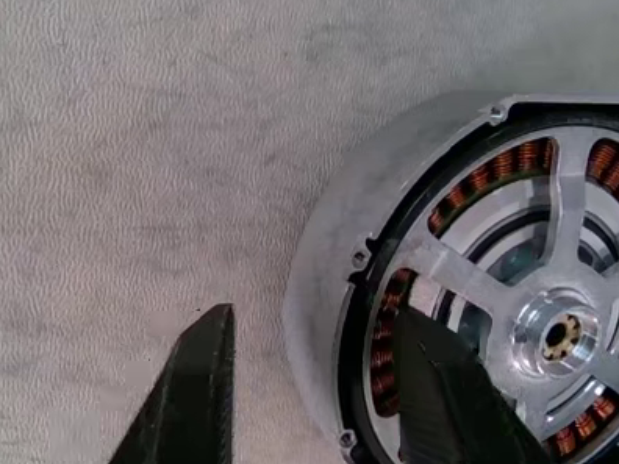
<question>Roughly how much farther back than the spot at (80, 74) is the spot at (277, 402)? (in centimeters)</question>
<answer>3.2 cm</answer>
<question>How far away from the viewer does the spot at (413, 367) sit? (in centimeters)</question>
<answer>8.9 cm</answer>
<question>If I'm looking through this camera, how far away is the spot at (613, 267)? (in centimeters)</question>
<answer>12.8 cm</answer>
<question>Looking at this photo, what's the depth of the spot at (263, 221)? (in centimeters)</question>
<answer>13.2 cm</answer>
<question>how far away is the spot at (263, 221) from the spot at (221, 127)
(in centimeters)</question>
<answer>2.2 cm</answer>
<question>From the spot at (613, 267), how far is the spot at (80, 74)? (in centimeters)</question>
<answer>10.9 cm</answer>
<question>Could you estimate how far the spot at (285, 132) is from the camera? (in centimeters)</question>
<answer>12.9 cm</answer>
